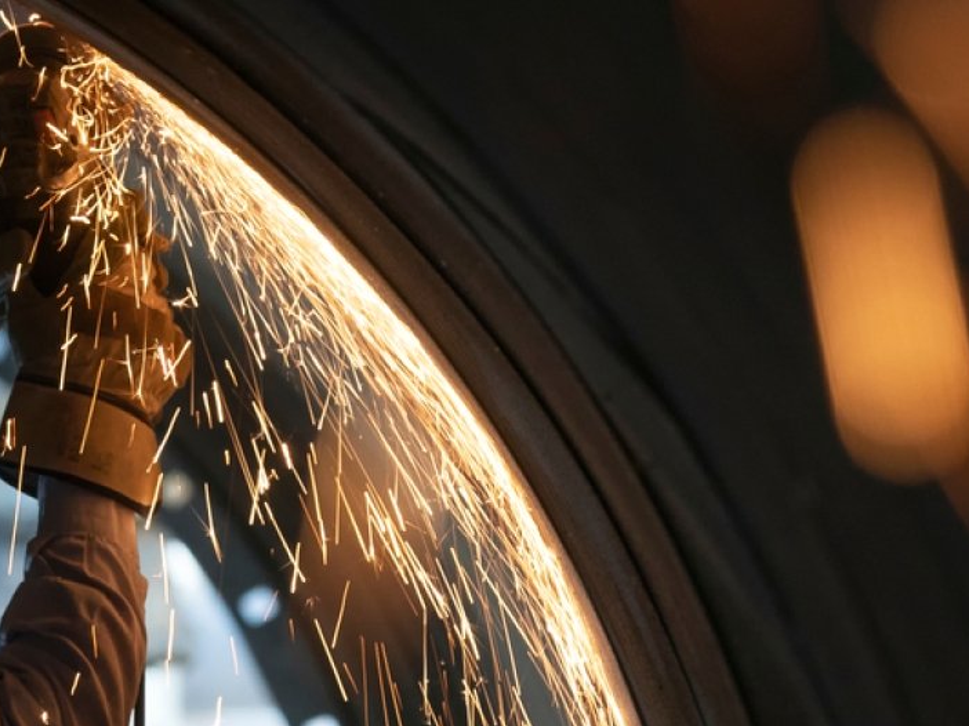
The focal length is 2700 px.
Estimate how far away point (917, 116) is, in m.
1.44
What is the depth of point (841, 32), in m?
1.45
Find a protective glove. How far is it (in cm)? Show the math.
Pixel: (93, 376)
Edge pixels: (71, 478), (122, 242)
Apparent size = √((122 − 71)² + (478 − 242)²) = 241 px
Real size ≈ 19.7 cm
Depth = focal length × real size / apparent size = 2700 × 19.7 / 241 = 220.7 cm
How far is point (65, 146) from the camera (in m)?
2.16
